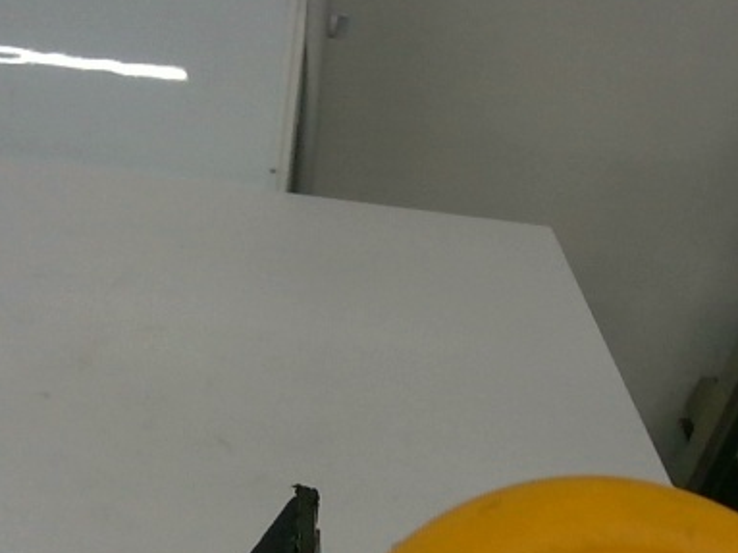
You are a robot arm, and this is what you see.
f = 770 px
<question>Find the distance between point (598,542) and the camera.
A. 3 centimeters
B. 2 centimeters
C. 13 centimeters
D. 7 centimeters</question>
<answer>D.</answer>
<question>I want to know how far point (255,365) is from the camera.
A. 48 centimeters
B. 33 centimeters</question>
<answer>A.</answer>
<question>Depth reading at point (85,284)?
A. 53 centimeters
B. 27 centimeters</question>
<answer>A.</answer>
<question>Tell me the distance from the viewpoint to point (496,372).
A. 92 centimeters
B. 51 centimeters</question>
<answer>B.</answer>
